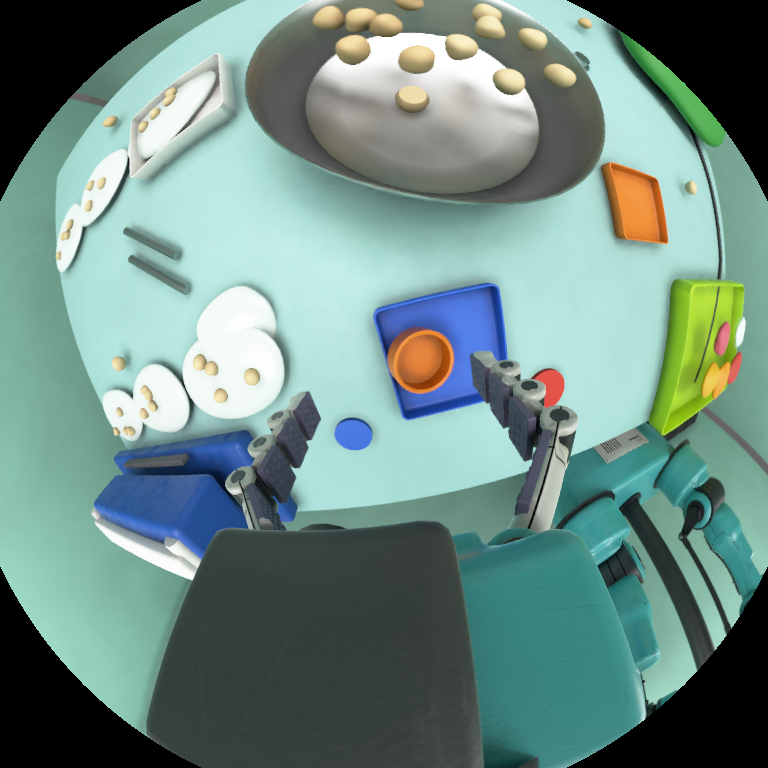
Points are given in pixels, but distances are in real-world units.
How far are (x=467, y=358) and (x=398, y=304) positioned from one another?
0.125 m

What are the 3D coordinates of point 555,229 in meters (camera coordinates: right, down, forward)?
(0.239, -0.215, 0.255)

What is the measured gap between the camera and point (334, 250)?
0.929ft

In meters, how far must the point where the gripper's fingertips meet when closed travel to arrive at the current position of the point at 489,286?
0.215

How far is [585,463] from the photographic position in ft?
1.523

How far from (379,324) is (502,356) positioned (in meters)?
0.174

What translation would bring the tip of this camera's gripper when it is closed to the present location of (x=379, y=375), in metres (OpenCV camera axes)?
(-0.011, -0.018, 0.208)

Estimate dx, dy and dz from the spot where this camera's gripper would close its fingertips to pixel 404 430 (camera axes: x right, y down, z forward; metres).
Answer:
(0.028, 0.067, 0.248)

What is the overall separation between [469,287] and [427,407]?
17.9 cm

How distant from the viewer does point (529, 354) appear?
33.8 cm

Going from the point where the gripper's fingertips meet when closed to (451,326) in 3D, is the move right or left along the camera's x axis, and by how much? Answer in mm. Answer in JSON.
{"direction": "right", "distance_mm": 84}

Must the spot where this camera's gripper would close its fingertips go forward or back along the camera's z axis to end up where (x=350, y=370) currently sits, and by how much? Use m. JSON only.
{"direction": "forward", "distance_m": 0.205}

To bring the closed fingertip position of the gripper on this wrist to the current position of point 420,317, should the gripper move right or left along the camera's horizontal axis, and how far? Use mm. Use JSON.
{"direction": "right", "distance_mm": 42}

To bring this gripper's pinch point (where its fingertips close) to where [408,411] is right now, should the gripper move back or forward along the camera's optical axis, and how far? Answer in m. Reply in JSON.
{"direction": "forward", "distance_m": 0.224}

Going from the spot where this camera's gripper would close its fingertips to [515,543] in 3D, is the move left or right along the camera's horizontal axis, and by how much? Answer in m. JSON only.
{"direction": "right", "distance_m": 0.019}

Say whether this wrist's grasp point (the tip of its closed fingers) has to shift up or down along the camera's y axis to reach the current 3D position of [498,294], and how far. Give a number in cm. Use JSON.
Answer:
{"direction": "up", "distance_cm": 11.5}

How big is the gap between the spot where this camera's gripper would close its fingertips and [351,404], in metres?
0.236

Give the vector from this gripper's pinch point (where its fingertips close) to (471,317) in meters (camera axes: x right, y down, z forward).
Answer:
(0.110, -0.093, 0.166)

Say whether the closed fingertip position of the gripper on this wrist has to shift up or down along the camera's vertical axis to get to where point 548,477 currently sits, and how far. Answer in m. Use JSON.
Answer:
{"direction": "down", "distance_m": 0.021}

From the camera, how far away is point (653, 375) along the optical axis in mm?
345
